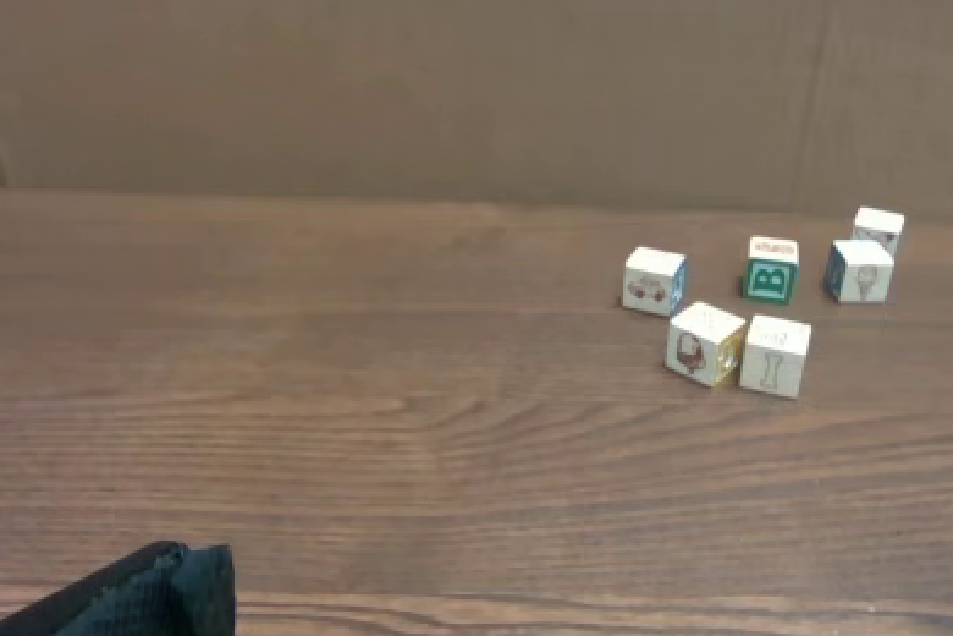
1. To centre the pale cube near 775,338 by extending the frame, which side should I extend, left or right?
right
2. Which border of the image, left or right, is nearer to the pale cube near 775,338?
right
